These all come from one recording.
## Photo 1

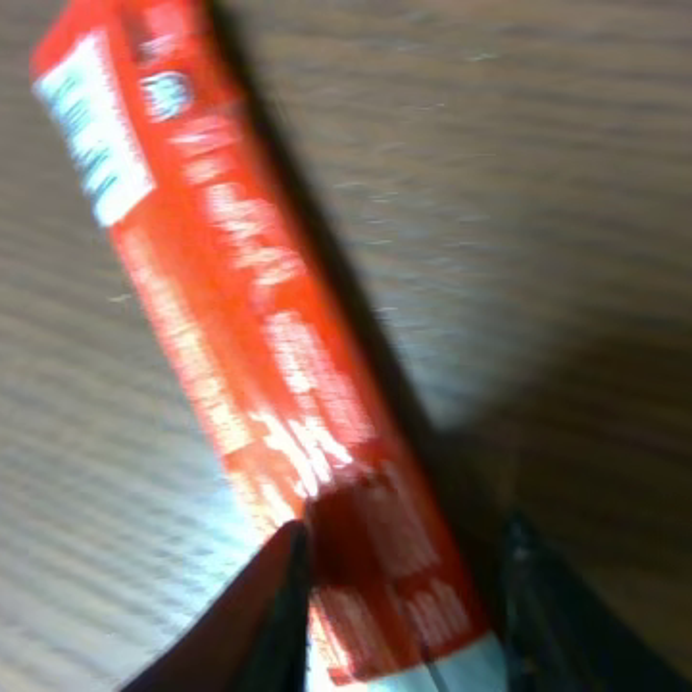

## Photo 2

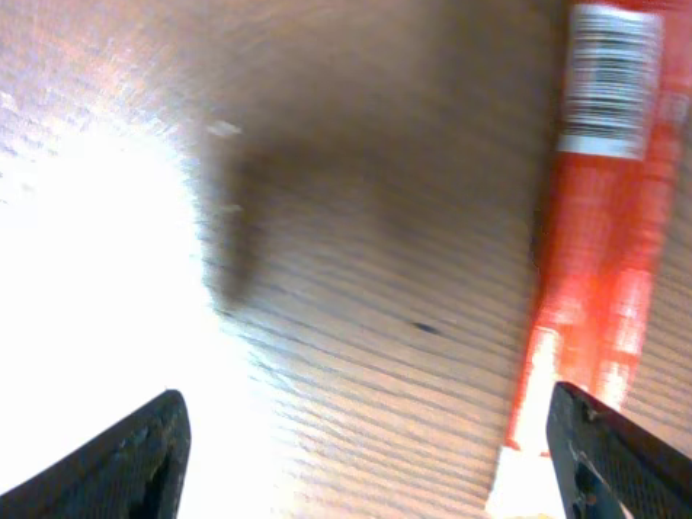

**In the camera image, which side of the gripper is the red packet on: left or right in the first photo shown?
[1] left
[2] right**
1

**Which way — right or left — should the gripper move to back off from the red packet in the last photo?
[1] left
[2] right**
1

